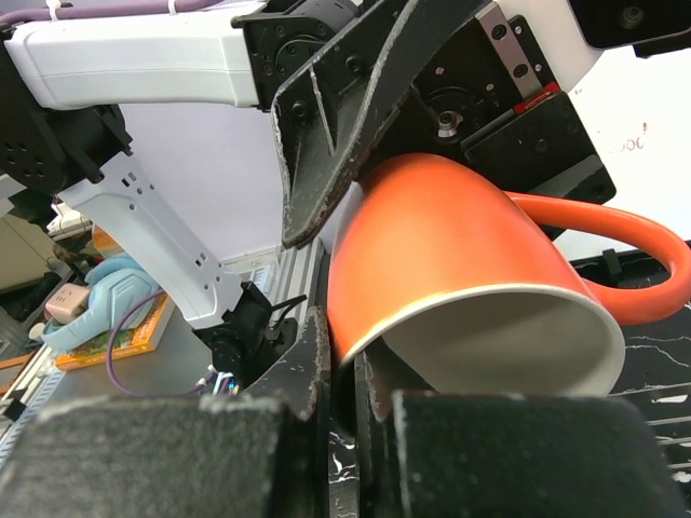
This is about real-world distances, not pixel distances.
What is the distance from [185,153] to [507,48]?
646mm

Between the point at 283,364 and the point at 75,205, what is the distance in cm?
36.9

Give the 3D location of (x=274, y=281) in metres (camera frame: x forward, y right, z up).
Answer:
(0.751, -0.133, -0.031)

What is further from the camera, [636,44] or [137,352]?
[137,352]

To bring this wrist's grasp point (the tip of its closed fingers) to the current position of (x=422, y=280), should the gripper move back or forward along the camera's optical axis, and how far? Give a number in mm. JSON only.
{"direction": "back", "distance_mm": 48}

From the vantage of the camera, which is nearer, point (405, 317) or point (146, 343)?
point (405, 317)

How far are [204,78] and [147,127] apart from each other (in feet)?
1.605

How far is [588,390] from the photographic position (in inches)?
5.04

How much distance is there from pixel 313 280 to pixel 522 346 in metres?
0.589

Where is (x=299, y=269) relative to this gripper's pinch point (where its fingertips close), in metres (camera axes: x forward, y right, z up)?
(0.603, -0.087, 0.009)

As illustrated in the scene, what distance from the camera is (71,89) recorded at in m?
0.298

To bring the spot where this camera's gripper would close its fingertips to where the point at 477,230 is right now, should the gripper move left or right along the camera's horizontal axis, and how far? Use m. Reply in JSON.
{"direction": "right", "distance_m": 0.035}

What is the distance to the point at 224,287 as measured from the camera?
468 mm

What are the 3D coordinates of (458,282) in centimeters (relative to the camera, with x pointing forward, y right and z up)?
(9.7, 2.5, -0.4)

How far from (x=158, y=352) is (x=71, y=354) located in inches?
6.58

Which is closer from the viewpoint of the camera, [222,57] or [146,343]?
[222,57]

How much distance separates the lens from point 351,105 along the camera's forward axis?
0.163 m

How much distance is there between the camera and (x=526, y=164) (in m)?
0.206

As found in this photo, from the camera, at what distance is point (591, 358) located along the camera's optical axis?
12.6cm

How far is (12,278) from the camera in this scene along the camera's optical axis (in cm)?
280.0

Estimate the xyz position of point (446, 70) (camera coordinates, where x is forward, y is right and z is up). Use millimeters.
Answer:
(190, 44, 87)

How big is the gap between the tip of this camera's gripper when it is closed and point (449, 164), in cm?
6.6

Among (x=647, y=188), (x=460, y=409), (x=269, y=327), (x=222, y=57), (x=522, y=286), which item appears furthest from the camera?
(x=269, y=327)

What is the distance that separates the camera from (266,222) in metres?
0.801

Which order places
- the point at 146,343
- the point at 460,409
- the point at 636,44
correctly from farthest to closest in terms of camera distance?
the point at 146,343 > the point at 636,44 > the point at 460,409

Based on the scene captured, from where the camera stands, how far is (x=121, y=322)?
636mm

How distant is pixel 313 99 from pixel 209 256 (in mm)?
319
